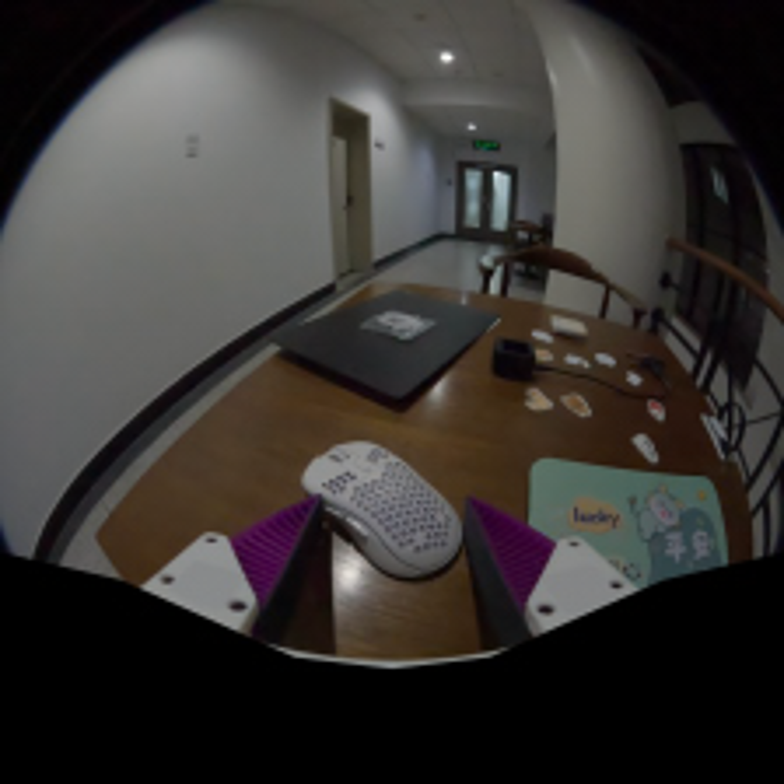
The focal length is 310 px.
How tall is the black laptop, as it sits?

1.9 centimetres.

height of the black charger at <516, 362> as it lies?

3.3 centimetres.

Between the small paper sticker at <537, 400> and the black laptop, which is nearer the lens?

The small paper sticker.

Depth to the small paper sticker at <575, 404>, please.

30.9 centimetres.

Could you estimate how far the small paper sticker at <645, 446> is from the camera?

24.4 centimetres.

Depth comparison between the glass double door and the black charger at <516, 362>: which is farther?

The glass double door.

